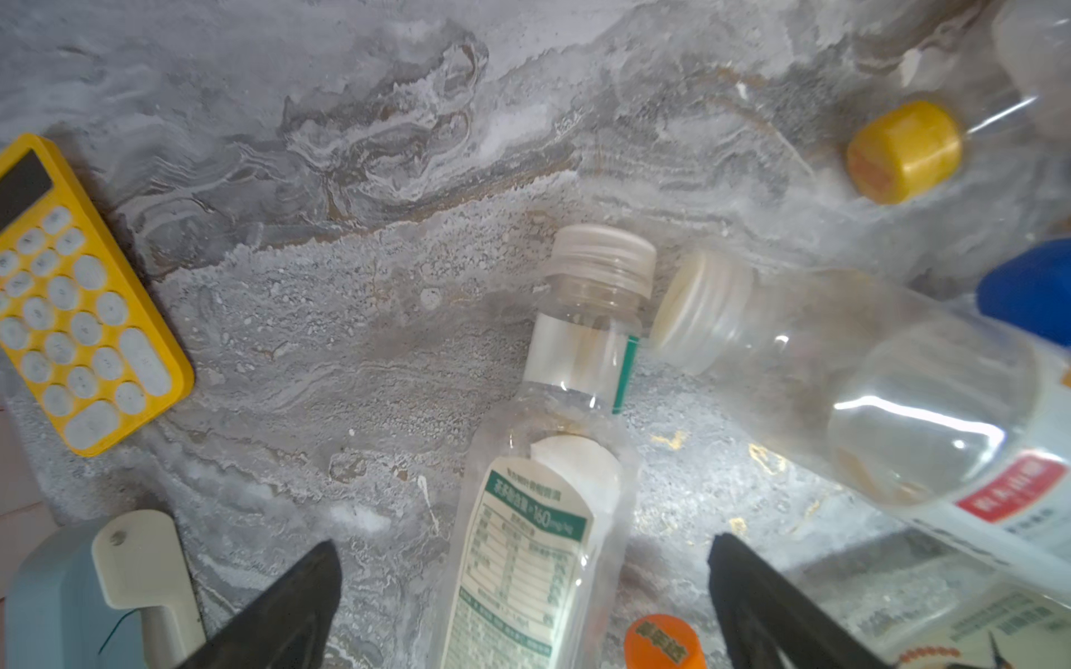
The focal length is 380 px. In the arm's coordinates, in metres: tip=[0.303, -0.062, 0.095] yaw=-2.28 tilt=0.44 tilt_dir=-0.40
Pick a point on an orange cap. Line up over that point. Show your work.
Orange cap: pixel (660, 639)
Where the gripper would land: (532, 512)
Offset right in the picture ≈ 0.047 m
Offset up in the picture ≈ -0.060 m
Picture right, in the arm's axes = (cos(yaw), sin(yaw)) = (cos(-2.28), sin(-2.28)) = (-0.651, -0.759)
Picture up, in the arm's axes = (-sin(yaw), cos(yaw)) = (0.759, -0.651)
Move = offset right × picture right + offset up × picture up = 0.047 × (-0.651, -0.759) + (-0.060) × (0.759, -0.651) = (-0.076, 0.003) m
Target = tip + move = (0.303, -0.062) + (-0.076, 0.003) = (0.227, -0.059) m
Distance to move = √((-0.076)² + 0.003²) = 0.076 m
Lined up already (within 0.02 m)? 0.076 ≥ 0.02, so no
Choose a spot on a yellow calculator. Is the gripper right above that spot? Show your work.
Yellow calculator: pixel (87, 340)
Where the gripper would land: (532, 512)
Offset right in the picture ≈ -0.234 m
Offset up in the picture ≈ 0.051 m
Picture right, in the arm's axes = (cos(yaw), sin(yaw)) = (cos(-2.28), sin(-2.28)) = (-0.651, -0.759)
Picture up, in the arm's axes = (-sin(yaw), cos(yaw)) = (0.759, -0.651)
Move = offset right × picture right + offset up × picture up = -0.234 × (-0.651, -0.759) + 0.051 × (0.759, -0.651) = (0.191, 0.144) m
Target = tip + move = (0.303, -0.062) + (0.191, 0.144) = (0.494, 0.082) m
Distance to move = √(0.191² + 0.144²) = 0.239 m
Lined up (within 0.02 m)? 0.239 ≥ 0.02, so no
